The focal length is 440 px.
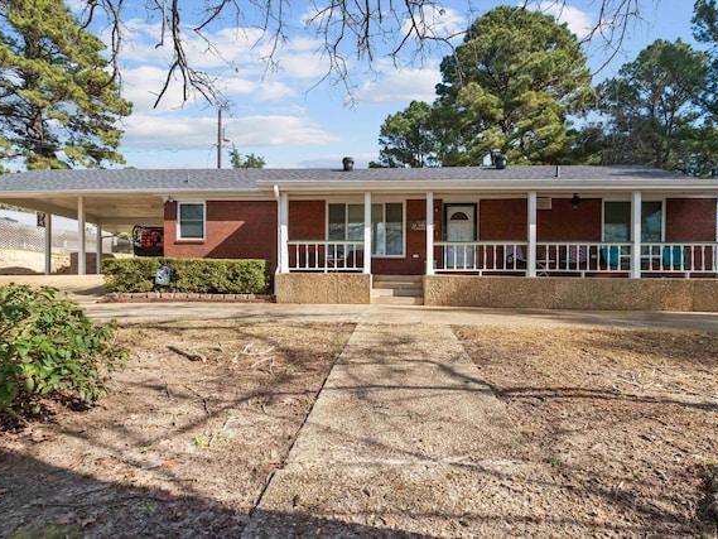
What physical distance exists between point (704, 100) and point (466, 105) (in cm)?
1168

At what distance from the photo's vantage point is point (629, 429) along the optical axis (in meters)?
2.81

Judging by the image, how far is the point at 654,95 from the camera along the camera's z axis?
22735 mm

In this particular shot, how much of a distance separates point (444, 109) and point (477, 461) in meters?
24.5

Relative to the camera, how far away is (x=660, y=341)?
5.33 meters

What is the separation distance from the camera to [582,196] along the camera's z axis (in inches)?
448

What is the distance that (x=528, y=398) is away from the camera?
11.1ft

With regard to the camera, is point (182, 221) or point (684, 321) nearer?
point (684, 321)

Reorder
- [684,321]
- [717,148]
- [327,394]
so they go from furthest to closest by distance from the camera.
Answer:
[717,148] → [684,321] → [327,394]

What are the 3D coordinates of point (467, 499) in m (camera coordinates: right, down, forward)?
(0.52, 1.09, 2.06)

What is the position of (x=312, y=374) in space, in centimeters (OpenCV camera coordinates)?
(-43, 97, 404)

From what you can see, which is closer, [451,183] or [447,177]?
[451,183]

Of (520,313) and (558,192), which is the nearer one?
(520,313)

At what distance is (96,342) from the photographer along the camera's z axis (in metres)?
3.06

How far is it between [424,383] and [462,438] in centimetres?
106

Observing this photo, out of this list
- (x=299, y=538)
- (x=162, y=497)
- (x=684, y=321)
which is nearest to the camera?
(x=299, y=538)

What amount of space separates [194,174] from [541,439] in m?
14.3

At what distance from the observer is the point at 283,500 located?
6.76 feet

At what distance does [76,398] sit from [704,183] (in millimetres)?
11935

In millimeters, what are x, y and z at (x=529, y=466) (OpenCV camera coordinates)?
(930, 1073, 2354)

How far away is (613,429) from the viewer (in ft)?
9.22

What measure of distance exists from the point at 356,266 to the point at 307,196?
91.9 inches

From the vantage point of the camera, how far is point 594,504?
2.02 m
